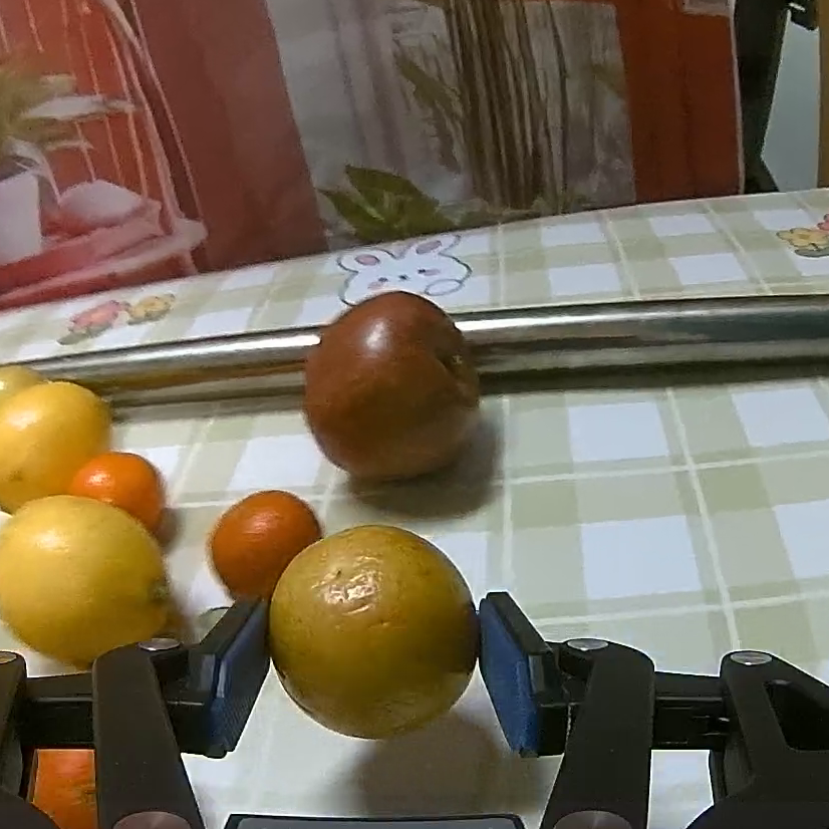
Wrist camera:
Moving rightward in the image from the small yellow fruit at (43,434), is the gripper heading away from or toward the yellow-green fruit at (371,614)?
toward

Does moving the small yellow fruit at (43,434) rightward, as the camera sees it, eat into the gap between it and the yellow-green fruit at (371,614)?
yes

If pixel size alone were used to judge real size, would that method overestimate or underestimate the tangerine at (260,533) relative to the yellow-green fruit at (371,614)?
underestimate

